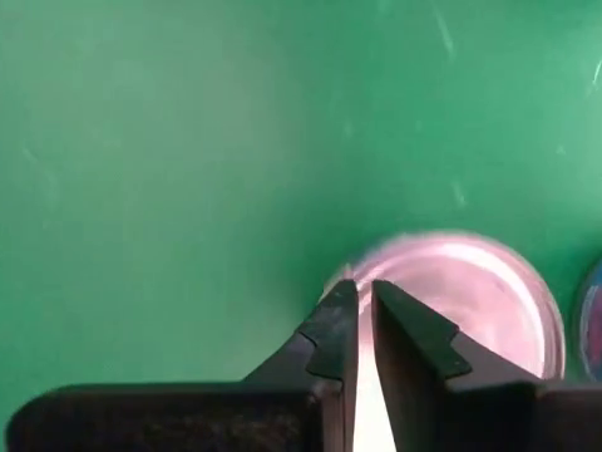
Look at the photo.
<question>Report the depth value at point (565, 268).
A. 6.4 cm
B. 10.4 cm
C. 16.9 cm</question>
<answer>C</answer>
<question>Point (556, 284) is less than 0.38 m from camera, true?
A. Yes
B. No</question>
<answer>A</answer>
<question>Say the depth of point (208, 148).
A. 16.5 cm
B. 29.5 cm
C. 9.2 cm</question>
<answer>A</answer>
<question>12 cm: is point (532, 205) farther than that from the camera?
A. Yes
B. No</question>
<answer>A</answer>
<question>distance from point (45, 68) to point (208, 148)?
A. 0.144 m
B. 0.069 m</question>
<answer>B</answer>
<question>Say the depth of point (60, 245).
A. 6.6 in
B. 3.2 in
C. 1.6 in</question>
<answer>A</answer>
